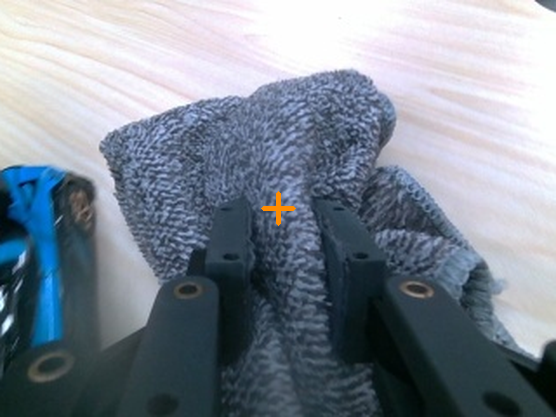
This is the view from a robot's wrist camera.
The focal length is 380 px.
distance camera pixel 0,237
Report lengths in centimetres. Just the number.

13.2

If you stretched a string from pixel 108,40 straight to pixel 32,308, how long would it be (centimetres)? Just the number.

17.0

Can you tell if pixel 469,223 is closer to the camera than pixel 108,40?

Yes.

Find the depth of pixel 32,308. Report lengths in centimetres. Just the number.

11.7

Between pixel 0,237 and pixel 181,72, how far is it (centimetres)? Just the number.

11.8

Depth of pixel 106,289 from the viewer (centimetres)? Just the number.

14.5

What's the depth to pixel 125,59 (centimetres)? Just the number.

20.8

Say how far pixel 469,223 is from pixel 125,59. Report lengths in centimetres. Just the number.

19.2

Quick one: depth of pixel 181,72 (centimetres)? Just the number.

19.8

